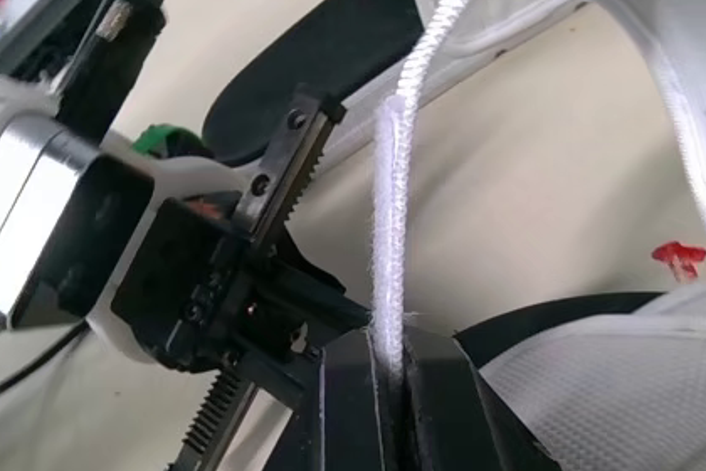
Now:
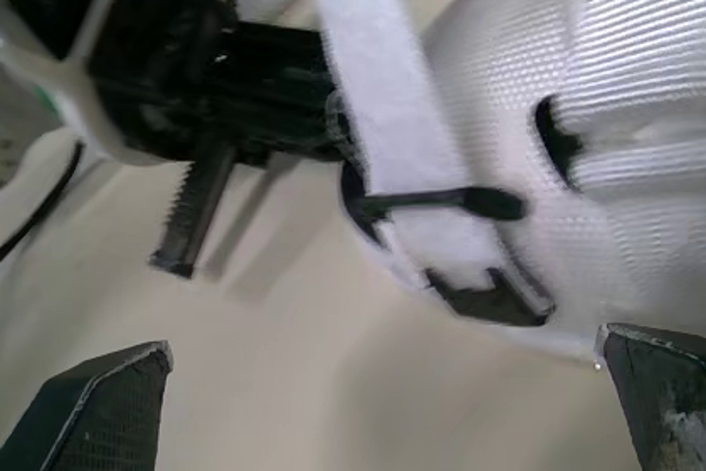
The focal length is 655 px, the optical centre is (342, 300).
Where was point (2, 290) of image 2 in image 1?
[45, 393]
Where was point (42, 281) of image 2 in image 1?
[81, 401]
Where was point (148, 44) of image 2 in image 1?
[178, 311]
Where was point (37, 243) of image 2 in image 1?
[84, 351]
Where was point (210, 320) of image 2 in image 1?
out of view
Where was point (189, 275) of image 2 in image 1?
out of view
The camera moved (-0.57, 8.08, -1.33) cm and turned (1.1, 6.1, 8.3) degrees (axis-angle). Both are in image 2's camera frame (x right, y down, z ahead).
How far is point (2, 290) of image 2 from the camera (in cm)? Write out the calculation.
Match in image 1: (45, 393)
Lens distortion: small
Corrected for the turn = (45, 393) rotated by (-1.1, -6.1, -8.3) degrees = (-26, 461)
Shift in y = 461 - 290 = 171 px
Pixels from centre = 461 - 300 = 161 px
Depth = (focal length * move down - pixels from centre * move ahead) / shift = (655 * 8.08 - 161 * (-1.33)) / 171 = (5292.4 - (-214.13)) / 171 = 5506.53 / 171 = 32.2 cm
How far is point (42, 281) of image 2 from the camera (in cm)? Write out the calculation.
Match in image 1: (81, 401)
Lens distortion: small
Corrected for the turn = (81, 401) rotated by (-1.1, -6.1, -8.3) degrees = (15, 463)
Shift in y = 463 - 281 = 182 px
Pixels from centre = 463 - 300 = 163 px
Depth = (focal length * move down - pixels from centre * move ahead) / shift = (655 * 8.08 - 163 * (-1.33)) / 182 = (5292.4 - (-216.79)) / 182 = 5509.19 / 182 = 30.3 cm
